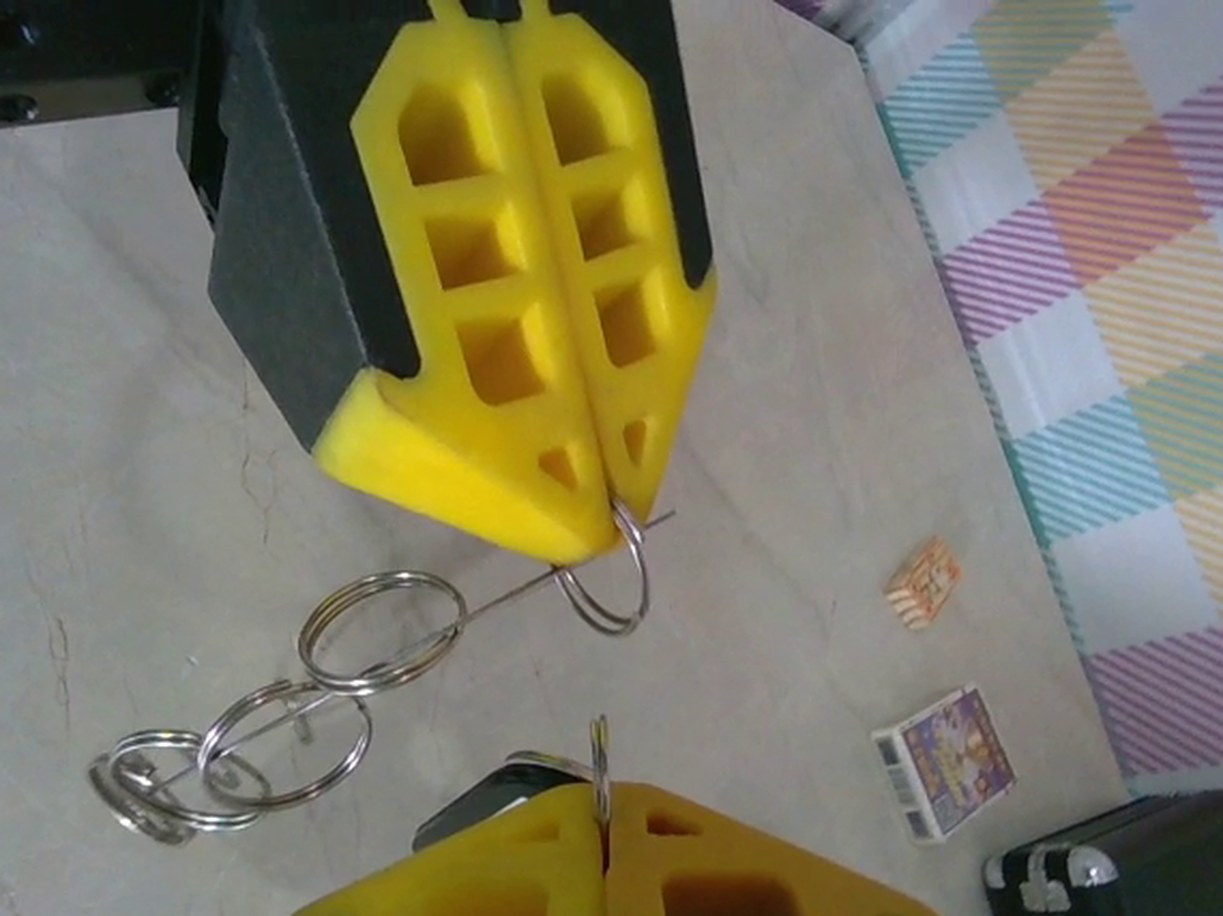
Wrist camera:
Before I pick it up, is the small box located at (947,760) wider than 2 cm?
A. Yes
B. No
A
